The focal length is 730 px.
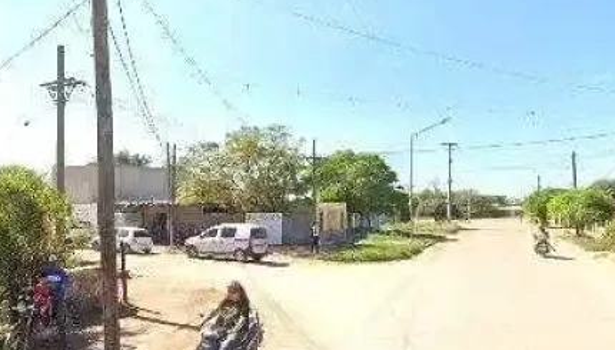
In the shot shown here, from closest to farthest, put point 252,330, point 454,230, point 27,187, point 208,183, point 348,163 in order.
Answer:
point 252,330
point 27,187
point 208,183
point 348,163
point 454,230

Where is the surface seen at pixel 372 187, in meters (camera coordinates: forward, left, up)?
(58.27, -5.06, -1.04)

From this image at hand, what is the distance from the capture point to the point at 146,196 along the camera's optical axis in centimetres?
5970

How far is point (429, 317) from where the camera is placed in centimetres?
1586

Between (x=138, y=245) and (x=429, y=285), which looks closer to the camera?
(x=429, y=285)

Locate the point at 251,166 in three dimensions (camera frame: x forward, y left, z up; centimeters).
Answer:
(4482, 348, 52)

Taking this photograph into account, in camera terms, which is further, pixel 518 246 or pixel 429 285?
pixel 518 246

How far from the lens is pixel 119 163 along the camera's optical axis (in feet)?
217

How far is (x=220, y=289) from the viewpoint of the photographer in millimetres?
20312

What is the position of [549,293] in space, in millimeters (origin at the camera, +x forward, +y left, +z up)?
(20729, -6637, -3285)

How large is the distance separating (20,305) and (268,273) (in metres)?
16.7

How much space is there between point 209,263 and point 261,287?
9.10 metres

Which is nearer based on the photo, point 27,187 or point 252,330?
point 252,330

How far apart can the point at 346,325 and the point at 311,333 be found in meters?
1.34

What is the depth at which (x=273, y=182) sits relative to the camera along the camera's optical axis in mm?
44847

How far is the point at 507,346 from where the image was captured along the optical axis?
12612mm

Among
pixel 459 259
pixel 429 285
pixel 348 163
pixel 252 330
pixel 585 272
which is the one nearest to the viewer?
pixel 252 330

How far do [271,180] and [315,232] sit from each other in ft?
28.9

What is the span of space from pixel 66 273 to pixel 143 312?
3826mm

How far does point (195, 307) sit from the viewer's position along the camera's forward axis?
16.3 meters

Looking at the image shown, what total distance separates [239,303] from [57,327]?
312 centimetres

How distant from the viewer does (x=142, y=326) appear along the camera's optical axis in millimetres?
13520

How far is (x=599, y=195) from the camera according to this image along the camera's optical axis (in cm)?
5608
